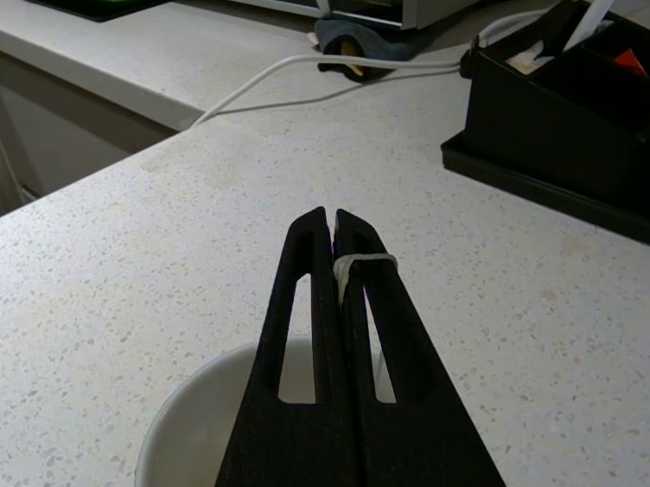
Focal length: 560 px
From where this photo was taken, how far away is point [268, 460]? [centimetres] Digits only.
7.3
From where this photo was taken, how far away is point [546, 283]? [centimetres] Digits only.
35.0
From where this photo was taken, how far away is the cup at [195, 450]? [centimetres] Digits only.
17.1
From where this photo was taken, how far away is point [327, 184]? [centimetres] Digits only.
44.2
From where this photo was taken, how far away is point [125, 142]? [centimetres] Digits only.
75.4
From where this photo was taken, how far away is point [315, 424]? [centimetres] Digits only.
7.9
